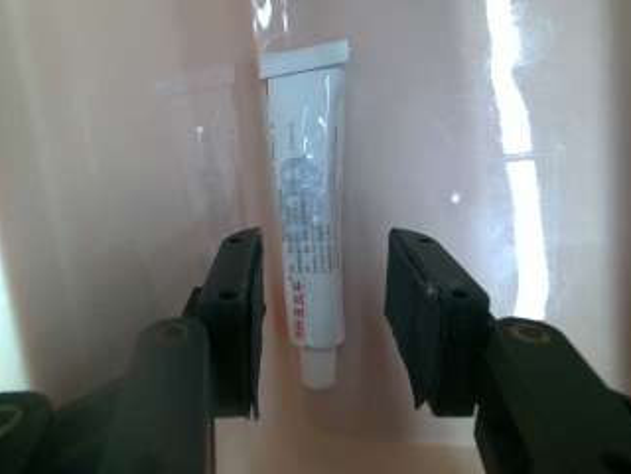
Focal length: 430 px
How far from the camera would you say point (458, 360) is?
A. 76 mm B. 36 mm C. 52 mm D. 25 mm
A
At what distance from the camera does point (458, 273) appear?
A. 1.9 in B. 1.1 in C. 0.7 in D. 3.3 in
D
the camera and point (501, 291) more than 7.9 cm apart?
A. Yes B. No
A
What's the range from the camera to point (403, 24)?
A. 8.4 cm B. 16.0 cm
B
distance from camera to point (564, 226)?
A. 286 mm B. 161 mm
B
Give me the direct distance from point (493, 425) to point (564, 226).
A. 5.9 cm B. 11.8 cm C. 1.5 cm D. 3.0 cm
B
